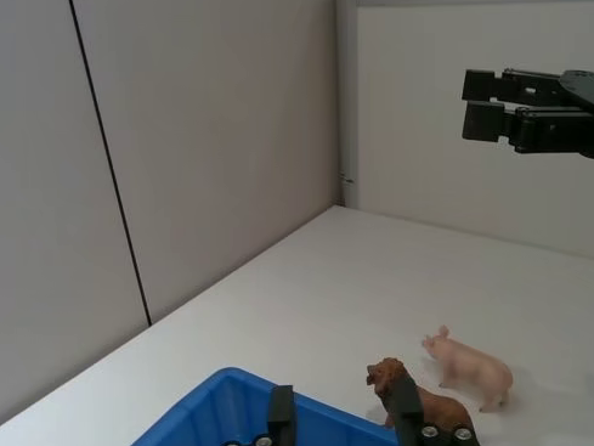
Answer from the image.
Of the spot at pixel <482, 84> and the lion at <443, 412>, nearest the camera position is the spot at pixel <482, 84>.
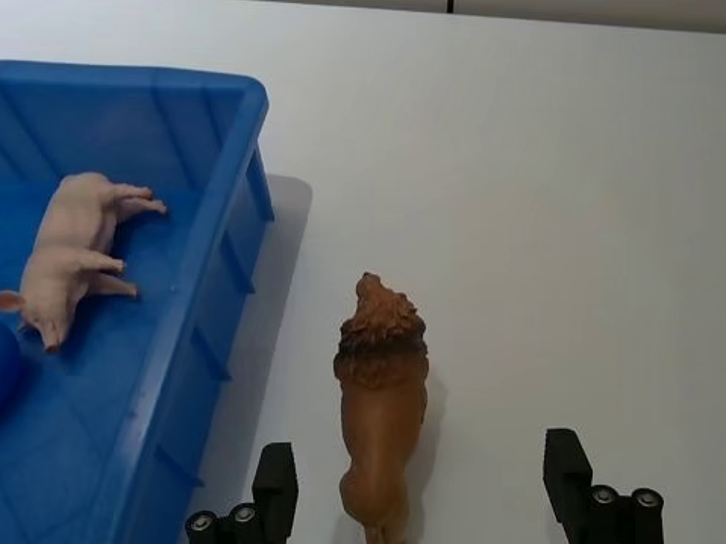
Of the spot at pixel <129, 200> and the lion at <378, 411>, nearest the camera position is the lion at <378, 411>.
